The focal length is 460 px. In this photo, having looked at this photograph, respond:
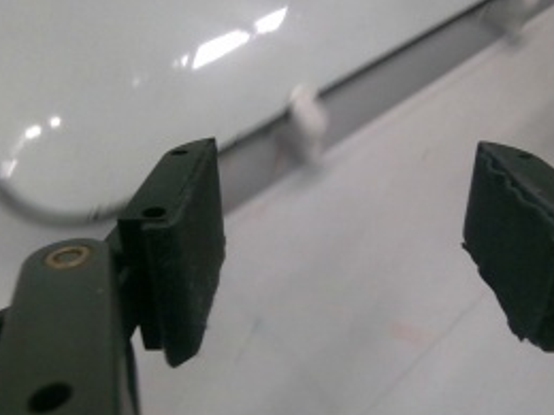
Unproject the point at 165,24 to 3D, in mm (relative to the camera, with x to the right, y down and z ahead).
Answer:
(-42, -69, 181)

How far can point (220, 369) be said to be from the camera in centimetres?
16.9

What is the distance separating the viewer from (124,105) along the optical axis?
17.5 cm

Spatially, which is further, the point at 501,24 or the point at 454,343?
the point at 501,24

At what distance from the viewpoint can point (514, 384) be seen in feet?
0.530

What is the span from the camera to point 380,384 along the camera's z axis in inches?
6.45

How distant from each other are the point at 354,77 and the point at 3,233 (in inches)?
6.63

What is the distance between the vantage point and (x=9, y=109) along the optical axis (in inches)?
6.32

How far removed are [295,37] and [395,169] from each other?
7.7 cm

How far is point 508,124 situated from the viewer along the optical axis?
24.0 centimetres

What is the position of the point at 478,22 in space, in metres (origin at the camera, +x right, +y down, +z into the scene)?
(0.130, -0.120, 0.290)

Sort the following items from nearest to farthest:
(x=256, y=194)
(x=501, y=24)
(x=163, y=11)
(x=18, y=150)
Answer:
1. (x=18, y=150)
2. (x=163, y=11)
3. (x=256, y=194)
4. (x=501, y=24)

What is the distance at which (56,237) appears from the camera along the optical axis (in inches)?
8.04

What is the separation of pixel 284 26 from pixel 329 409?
155 mm

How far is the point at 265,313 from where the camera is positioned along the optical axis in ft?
0.593

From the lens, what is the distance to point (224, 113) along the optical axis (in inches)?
7.45

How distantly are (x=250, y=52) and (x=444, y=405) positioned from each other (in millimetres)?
156

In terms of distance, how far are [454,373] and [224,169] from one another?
0.442 ft

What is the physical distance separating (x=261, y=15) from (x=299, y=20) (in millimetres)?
18

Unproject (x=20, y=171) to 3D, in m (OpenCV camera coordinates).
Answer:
(-0.085, -0.012, 0.161)

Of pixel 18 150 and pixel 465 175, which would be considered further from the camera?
pixel 465 175

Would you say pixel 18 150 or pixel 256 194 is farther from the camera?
pixel 256 194

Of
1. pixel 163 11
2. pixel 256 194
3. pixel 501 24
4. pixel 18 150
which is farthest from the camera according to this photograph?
pixel 501 24
